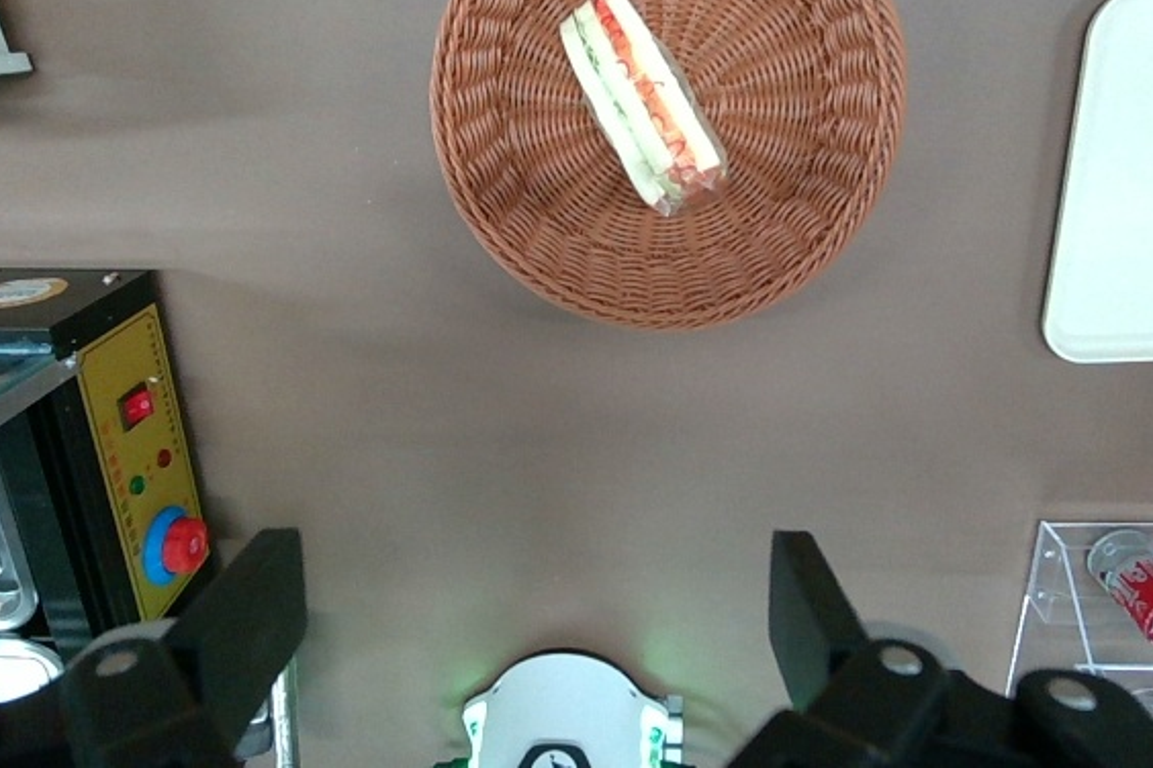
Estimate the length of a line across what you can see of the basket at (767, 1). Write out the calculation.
Physical span ≈ 28.7 cm
Edges: (432, 88), (902, 88)
Span in the image = 902 − 432 = 470 px
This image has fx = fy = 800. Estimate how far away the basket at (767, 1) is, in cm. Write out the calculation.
Depth = focal length × physical span ÷ span in the image = 800 × 28.7 ÷ 470 = 48.9 cm
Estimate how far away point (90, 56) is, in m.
0.549
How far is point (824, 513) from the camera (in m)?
0.653
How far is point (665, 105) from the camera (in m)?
0.443
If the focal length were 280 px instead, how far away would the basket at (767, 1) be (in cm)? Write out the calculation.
Depth = focal length × physical span ÷ span in the image = 280 × 28.7 ÷ 470 = 17.1 cm
